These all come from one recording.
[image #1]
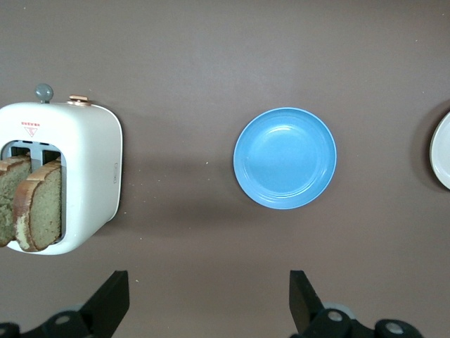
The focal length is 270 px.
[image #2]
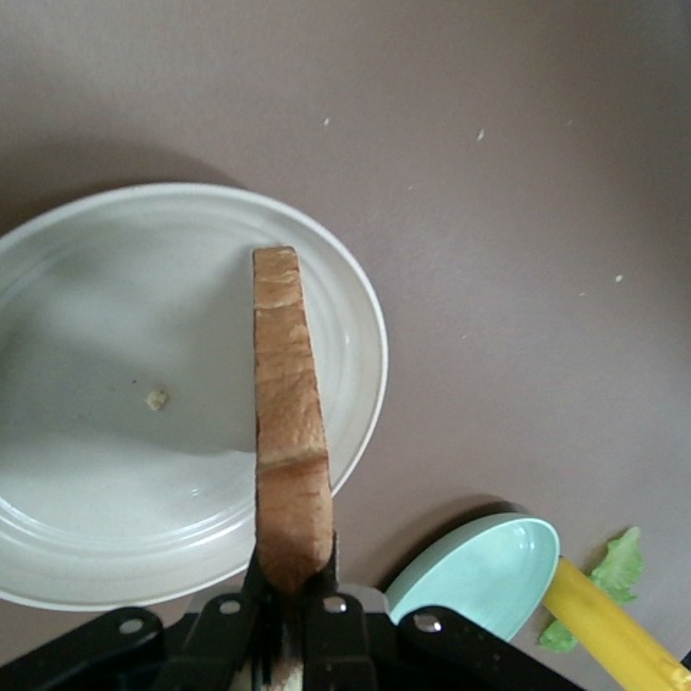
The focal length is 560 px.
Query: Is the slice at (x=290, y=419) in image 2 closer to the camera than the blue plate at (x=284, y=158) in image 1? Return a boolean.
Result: true
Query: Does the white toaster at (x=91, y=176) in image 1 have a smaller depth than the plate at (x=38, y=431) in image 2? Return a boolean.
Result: false
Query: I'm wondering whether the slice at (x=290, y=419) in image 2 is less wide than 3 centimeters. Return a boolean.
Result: true
